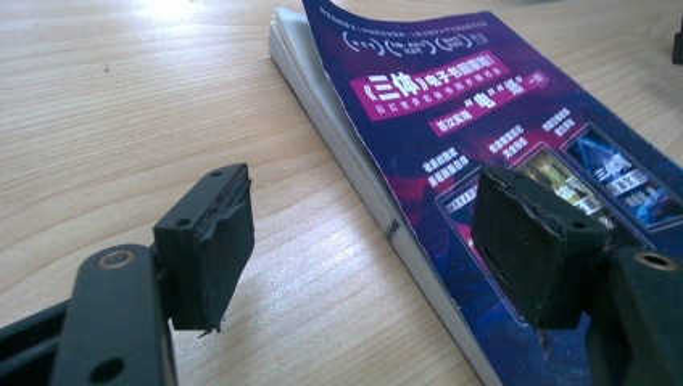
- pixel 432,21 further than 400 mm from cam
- No
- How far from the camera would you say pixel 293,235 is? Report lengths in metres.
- 0.141 m
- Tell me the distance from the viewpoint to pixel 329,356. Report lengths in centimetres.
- 11.9 cm
